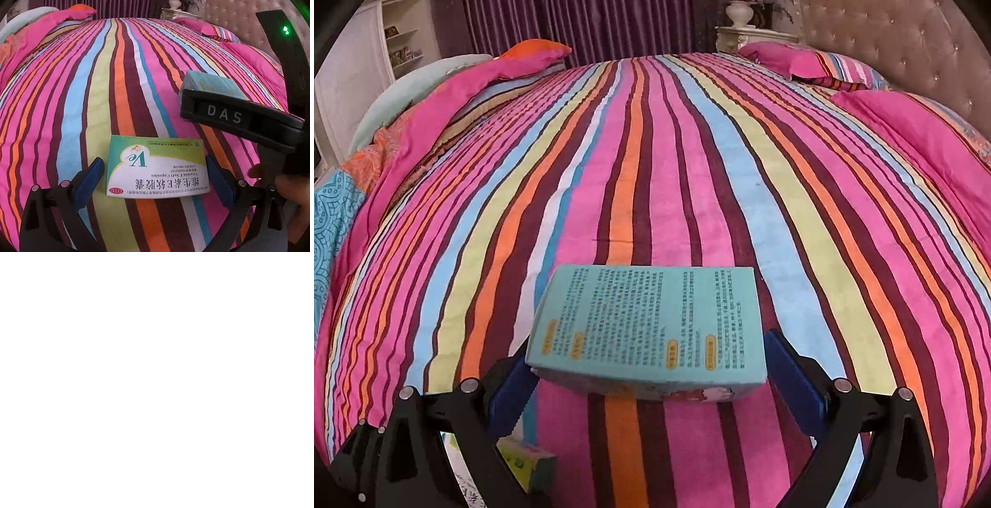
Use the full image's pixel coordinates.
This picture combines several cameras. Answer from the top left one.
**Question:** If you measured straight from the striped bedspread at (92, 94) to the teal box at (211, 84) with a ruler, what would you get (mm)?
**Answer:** 154 millimetres.

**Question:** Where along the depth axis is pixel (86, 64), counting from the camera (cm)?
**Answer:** 19.6 centimetres.

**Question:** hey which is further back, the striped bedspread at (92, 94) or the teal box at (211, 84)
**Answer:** The striped bedspread.

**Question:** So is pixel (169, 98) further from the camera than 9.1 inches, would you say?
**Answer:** Nope.

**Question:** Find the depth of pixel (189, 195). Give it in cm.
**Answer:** 8.3 centimetres.

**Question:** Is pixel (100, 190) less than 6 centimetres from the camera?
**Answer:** Nope.

